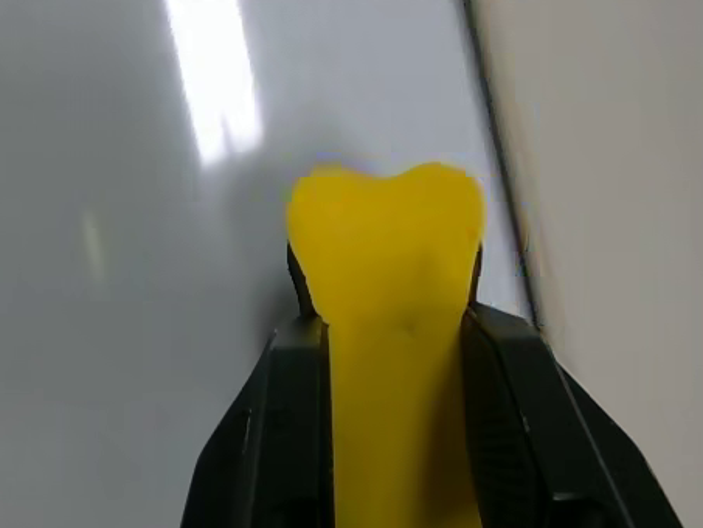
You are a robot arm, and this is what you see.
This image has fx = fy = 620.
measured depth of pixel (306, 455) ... 64 mm.
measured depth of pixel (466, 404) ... 90 mm.
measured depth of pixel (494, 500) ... 76 mm.
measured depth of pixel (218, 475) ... 64 mm.
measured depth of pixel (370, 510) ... 88 mm.
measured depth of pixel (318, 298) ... 94 mm.
